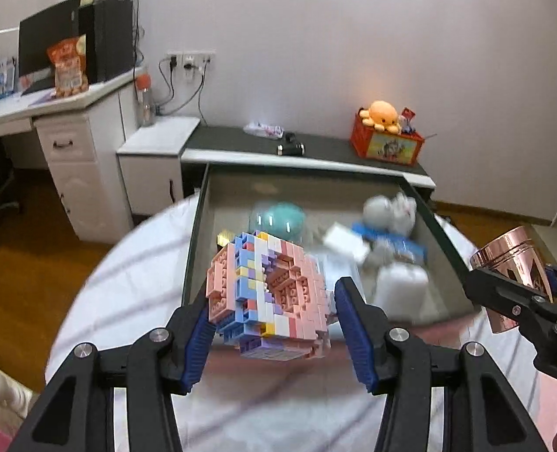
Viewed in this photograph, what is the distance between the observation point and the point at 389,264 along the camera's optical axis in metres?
0.28

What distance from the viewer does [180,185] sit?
3.650 feet

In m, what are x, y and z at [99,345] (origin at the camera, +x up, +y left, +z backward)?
(-0.110, 0.161, -0.186)

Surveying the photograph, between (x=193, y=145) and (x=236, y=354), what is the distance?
1.10 m

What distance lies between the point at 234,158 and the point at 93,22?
85.5cm

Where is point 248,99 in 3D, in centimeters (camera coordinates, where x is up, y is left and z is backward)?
(62.6, 15.0, -122.6)

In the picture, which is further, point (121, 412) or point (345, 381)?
point (345, 381)

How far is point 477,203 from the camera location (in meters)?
1.69

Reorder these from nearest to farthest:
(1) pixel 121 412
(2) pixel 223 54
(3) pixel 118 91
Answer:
1. (1) pixel 121 412
2. (3) pixel 118 91
3. (2) pixel 223 54

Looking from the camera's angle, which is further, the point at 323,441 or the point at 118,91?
the point at 118,91

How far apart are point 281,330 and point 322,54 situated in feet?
4.33

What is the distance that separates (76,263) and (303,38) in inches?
59.53

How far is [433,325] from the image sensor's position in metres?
0.19

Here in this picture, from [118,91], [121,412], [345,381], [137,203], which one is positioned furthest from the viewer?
[137,203]

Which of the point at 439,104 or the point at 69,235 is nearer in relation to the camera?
the point at 69,235

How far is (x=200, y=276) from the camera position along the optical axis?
243 millimetres

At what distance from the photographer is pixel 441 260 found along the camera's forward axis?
10.91 inches

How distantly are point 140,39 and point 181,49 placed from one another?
0.24 meters

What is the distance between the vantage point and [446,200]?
1.67m

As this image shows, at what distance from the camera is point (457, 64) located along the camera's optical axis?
1035mm

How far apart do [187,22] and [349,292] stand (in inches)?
53.54

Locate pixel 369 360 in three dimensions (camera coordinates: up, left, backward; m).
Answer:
(-0.042, -0.028, -0.072)

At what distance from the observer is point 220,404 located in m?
0.17
